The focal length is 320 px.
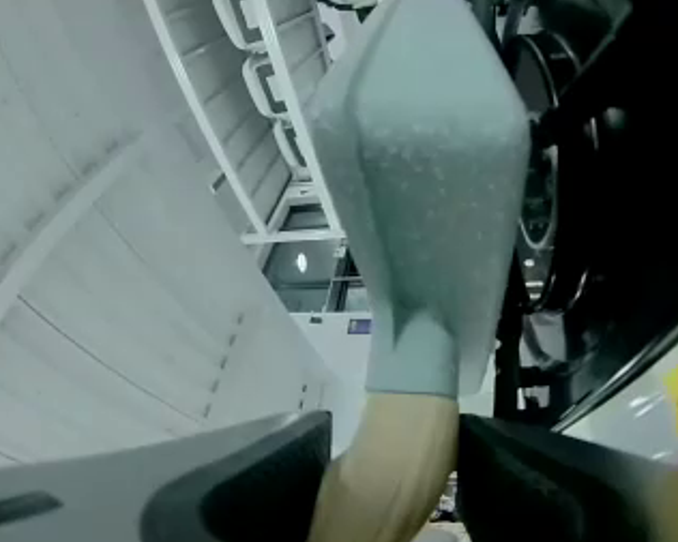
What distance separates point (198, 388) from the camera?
2611 millimetres

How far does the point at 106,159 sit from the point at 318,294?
4145 millimetres

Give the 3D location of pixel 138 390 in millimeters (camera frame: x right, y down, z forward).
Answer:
(-1380, 803, 2035)

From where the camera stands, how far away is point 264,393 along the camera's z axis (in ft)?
11.610

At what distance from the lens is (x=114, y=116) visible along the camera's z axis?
183.8 cm

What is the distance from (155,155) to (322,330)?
12.083 feet

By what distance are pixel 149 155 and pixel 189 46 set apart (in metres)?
1.231

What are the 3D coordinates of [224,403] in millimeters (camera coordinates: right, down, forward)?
(-1073, 1206, 2862)

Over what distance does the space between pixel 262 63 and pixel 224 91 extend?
0.974ft

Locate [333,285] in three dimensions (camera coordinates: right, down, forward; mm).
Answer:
(-98, 259, 5630)

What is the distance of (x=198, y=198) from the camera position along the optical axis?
8.545 feet

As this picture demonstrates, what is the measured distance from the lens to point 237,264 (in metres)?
3.126

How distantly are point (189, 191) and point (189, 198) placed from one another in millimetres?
51

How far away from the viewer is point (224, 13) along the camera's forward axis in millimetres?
1043

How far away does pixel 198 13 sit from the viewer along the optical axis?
44.74 inches

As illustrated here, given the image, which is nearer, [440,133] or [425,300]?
[440,133]

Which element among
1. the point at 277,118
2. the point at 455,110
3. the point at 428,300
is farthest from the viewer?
the point at 277,118

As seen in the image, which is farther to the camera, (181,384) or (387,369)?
(181,384)

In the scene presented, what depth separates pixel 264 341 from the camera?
3.568 m

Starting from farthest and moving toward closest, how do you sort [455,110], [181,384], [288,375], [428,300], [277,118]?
1. [288,375]
2. [181,384]
3. [277,118]
4. [428,300]
5. [455,110]

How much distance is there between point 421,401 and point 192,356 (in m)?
2.854

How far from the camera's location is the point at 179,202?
7.976 feet
